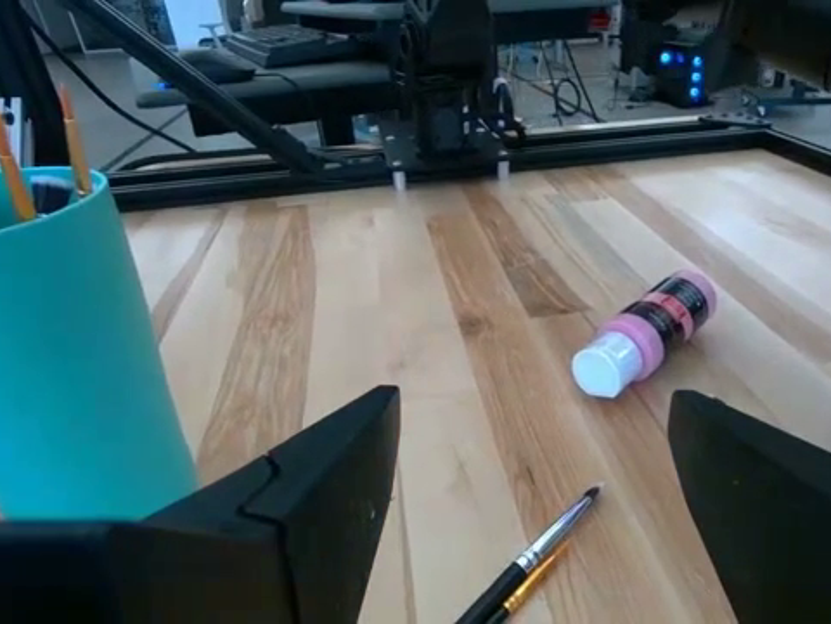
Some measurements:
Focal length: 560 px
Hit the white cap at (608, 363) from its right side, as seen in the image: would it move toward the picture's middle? yes
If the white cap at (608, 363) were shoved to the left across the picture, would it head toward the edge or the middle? the middle
